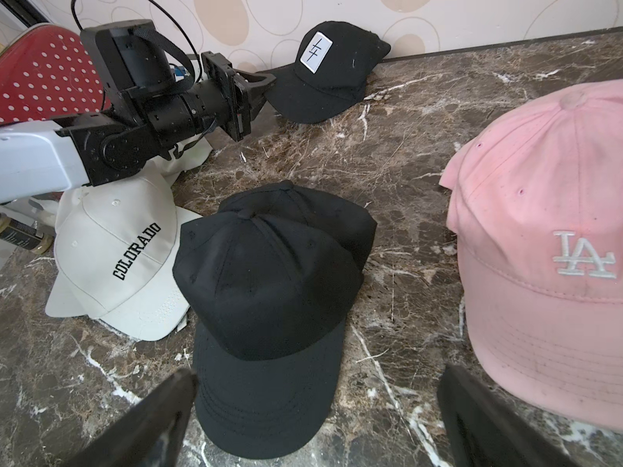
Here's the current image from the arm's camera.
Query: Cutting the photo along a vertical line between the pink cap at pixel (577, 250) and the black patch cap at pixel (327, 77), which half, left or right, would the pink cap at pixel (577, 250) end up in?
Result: right
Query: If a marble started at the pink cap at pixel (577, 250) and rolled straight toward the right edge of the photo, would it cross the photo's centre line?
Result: no
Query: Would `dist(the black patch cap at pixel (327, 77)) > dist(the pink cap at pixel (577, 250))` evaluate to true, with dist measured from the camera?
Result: yes
